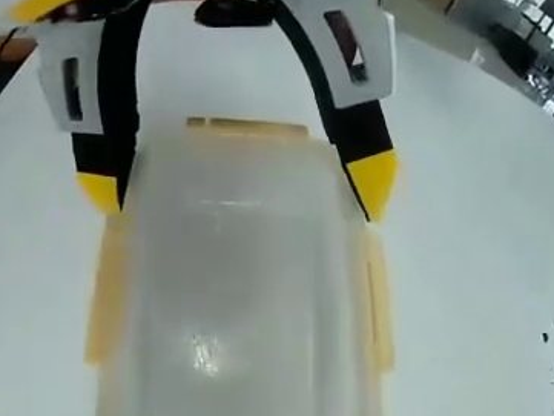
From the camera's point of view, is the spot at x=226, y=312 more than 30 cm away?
nope
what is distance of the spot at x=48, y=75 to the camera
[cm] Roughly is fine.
~10 cm
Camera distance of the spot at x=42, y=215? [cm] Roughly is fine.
~19 cm
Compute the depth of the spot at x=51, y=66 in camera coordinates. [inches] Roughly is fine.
~4 in
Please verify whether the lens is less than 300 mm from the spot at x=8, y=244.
yep
